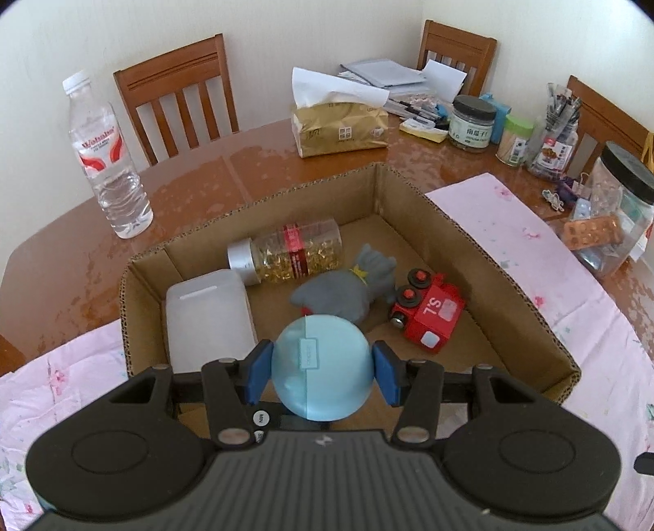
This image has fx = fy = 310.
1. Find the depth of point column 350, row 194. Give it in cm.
28.2 centimetres or so.
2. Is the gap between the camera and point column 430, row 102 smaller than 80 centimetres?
Yes
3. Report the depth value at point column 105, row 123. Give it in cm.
Point column 105, row 123 sits about 23.1 centimetres away.
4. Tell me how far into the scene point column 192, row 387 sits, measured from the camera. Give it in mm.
About 91 millimetres from the camera.
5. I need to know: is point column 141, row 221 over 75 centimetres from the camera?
No
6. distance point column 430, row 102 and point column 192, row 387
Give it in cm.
That's roughly 61.2 centimetres.
